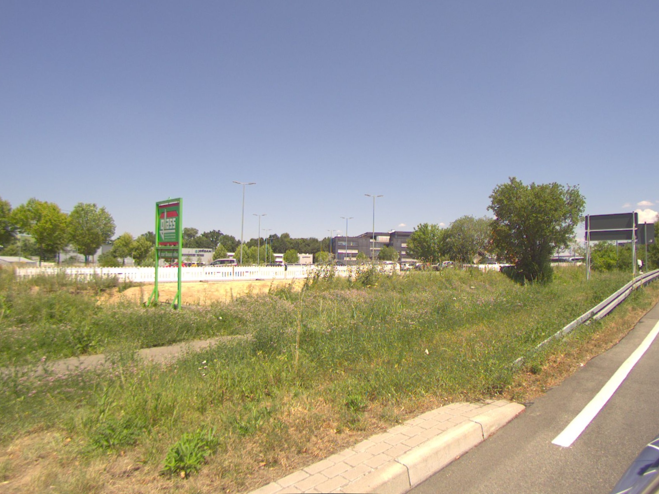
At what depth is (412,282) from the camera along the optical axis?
2087 centimetres

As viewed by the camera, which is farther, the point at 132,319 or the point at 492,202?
the point at 492,202

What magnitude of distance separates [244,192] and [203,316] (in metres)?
36.9

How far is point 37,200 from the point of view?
55466 millimetres

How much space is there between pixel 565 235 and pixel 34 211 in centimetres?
6191

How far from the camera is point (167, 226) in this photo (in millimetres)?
12946

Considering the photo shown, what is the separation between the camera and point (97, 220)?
67.5 metres

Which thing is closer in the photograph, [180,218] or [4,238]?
[180,218]

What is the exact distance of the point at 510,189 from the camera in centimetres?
3062

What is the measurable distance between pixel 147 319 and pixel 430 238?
234 feet

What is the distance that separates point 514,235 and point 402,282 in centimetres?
1475

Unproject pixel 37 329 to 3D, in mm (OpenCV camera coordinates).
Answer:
(-6125, 1663, 8631)

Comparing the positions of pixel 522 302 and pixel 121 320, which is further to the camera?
pixel 522 302

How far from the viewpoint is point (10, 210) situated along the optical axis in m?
54.8

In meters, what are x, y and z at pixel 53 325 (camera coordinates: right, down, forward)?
(-6.10, 1.66, 9.11)

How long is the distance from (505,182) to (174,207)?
2573 centimetres

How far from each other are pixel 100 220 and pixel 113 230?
11.1 ft

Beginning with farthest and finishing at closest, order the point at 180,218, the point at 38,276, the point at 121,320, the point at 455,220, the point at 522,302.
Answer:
the point at 455,220
the point at 38,276
the point at 180,218
the point at 522,302
the point at 121,320

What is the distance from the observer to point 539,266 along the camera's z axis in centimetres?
3065

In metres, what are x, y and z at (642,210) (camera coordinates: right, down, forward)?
(15.20, -1.69, 19.73)

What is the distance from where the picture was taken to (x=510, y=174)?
30.3 m

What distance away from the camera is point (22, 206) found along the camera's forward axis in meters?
54.1

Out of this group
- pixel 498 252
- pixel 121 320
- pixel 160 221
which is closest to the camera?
pixel 121 320
